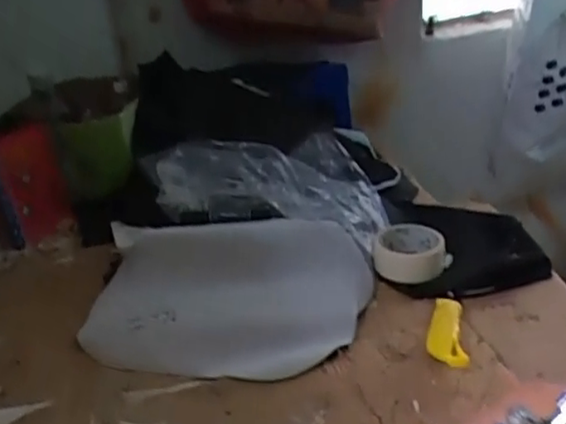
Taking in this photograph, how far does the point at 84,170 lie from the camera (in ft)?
3.284

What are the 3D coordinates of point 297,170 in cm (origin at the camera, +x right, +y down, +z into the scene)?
(2.1, -6.1, 93.5)

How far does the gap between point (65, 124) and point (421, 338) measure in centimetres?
60.2

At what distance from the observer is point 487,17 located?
5.822 feet

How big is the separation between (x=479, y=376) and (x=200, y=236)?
420mm

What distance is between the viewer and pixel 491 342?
0.759 meters

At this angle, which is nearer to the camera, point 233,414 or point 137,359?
point 233,414

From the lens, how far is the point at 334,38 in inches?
53.46

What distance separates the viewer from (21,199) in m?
1.002

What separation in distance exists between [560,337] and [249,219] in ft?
1.434

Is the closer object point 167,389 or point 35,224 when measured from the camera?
point 167,389

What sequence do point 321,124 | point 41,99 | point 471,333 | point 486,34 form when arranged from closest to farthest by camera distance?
point 471,333, point 41,99, point 321,124, point 486,34

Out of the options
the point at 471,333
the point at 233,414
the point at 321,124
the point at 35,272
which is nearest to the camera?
the point at 233,414

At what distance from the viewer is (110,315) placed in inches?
32.53

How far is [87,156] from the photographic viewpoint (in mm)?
985

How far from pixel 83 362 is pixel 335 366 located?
1.004 ft

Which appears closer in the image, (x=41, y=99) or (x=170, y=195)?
(x=170, y=195)

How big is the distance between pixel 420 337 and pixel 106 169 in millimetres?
530

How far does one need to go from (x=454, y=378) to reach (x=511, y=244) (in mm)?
248

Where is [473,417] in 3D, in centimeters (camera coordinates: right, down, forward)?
(19.5, 21.1, 66.7)

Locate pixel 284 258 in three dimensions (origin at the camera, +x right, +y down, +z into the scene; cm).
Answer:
(0.2, 6.7, 92.4)

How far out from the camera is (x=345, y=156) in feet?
3.531

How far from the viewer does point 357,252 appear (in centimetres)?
92.2
